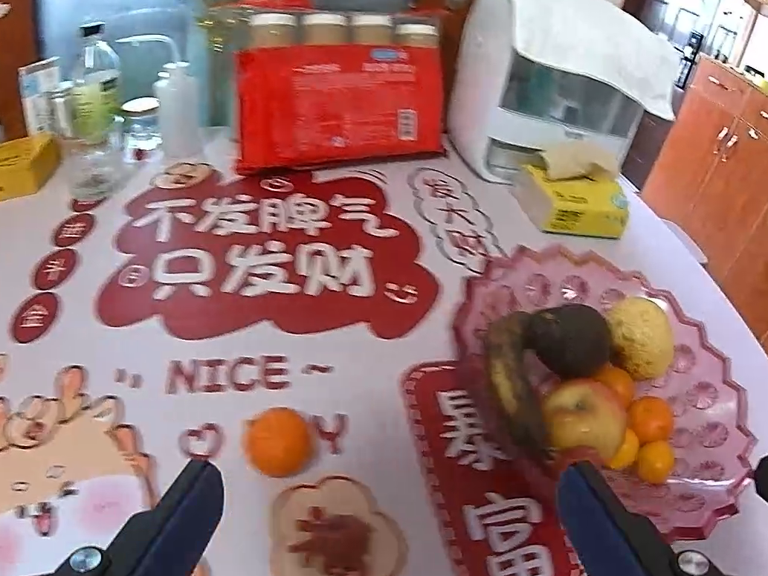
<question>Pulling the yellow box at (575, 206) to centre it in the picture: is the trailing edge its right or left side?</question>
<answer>right</answer>
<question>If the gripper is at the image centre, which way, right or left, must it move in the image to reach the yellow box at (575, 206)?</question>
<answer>right</answer>
